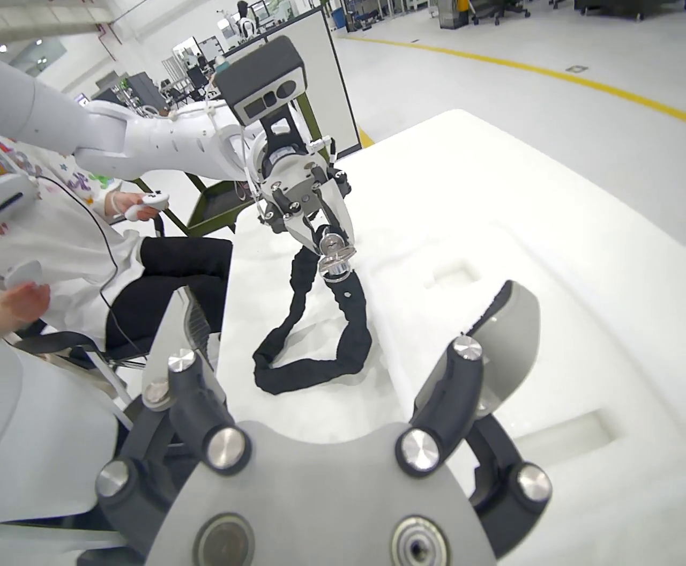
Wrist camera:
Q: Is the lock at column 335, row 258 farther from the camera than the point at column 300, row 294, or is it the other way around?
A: I think the point at column 300, row 294.
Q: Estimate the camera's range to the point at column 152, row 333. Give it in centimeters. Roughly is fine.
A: Roughly 68 cm from the viewpoint.
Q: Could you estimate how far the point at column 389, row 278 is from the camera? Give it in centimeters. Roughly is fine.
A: I'd say 32 cm.
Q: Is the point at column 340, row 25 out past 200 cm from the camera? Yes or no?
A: Yes
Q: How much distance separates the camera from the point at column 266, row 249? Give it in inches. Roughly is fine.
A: The depth is 21 in.
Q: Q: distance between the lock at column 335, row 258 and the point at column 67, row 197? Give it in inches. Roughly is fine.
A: Close to 33 in.
